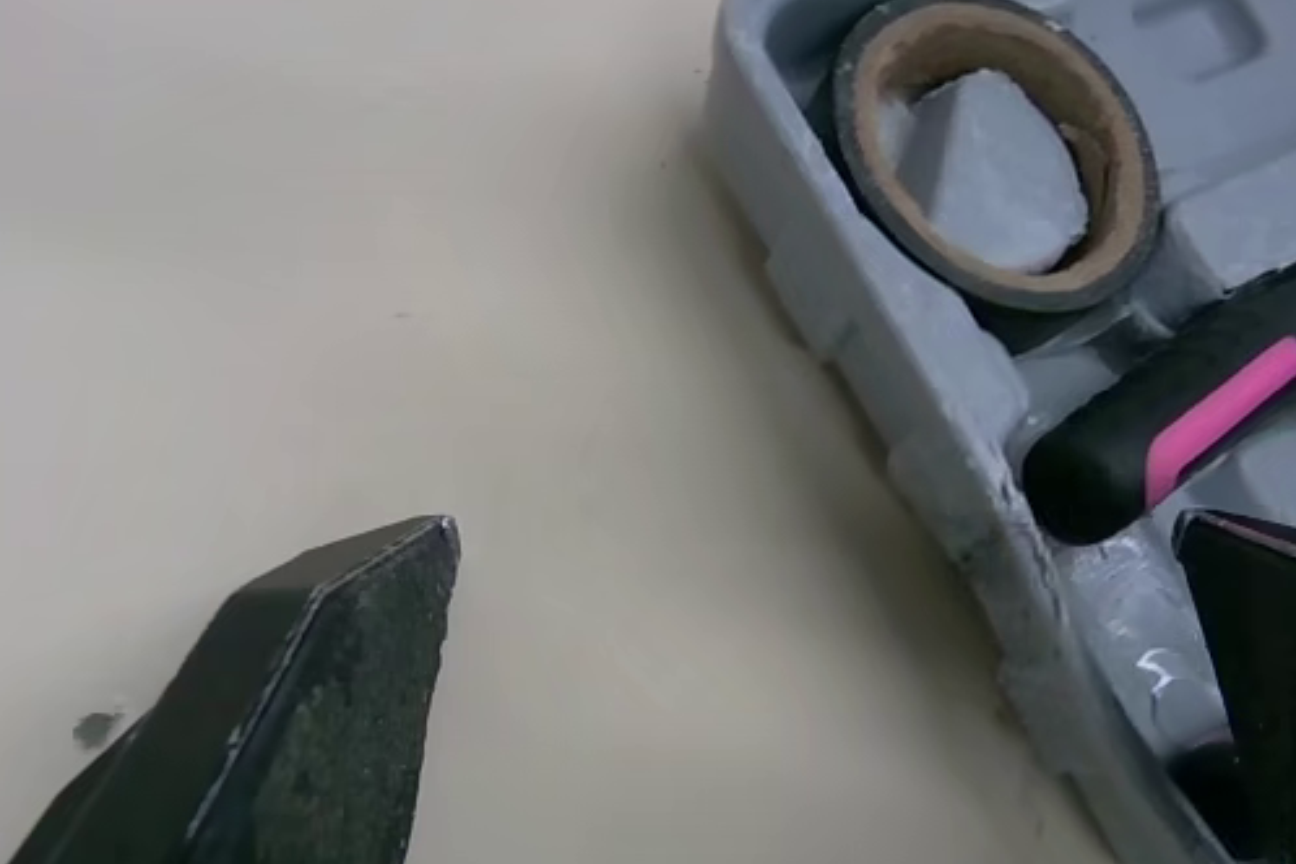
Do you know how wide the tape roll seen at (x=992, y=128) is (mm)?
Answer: 41 mm
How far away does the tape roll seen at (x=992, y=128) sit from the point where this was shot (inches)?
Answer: 4.4 in
